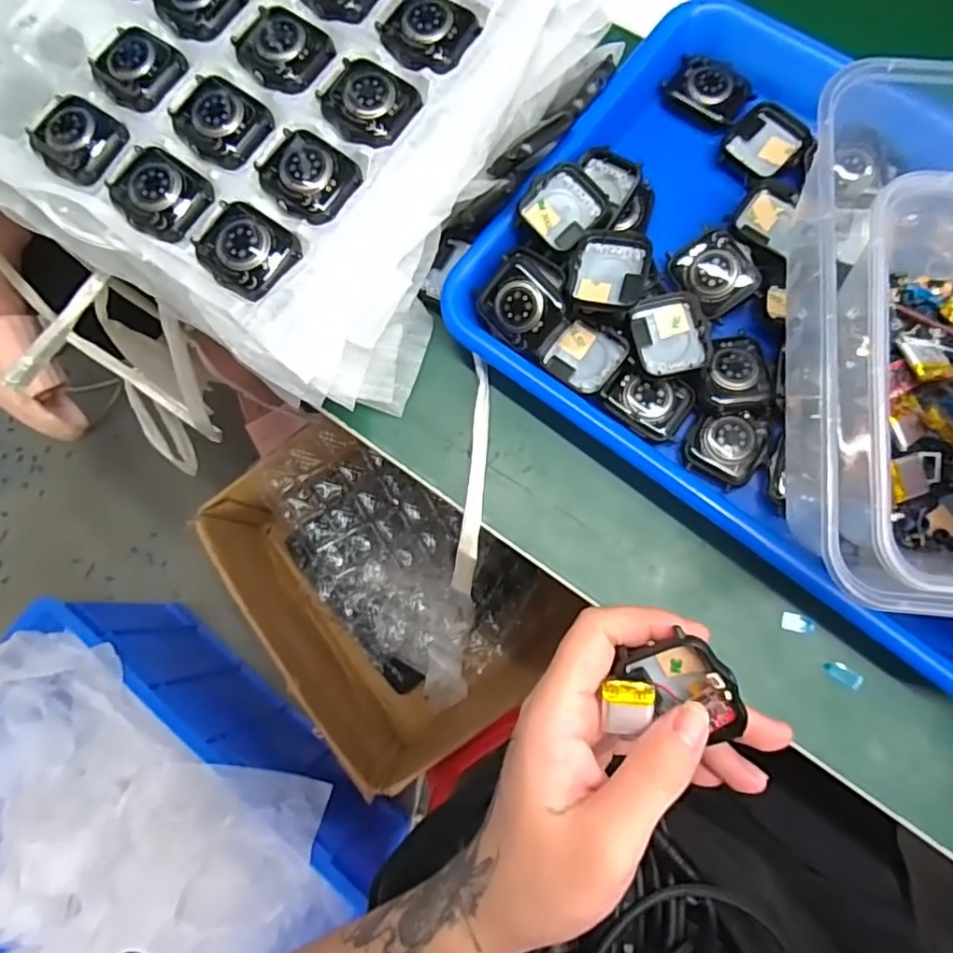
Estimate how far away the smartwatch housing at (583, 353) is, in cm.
30.7
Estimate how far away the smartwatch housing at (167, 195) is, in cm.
27.8
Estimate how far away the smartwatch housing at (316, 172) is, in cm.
27.5
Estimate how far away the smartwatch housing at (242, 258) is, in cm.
26.9
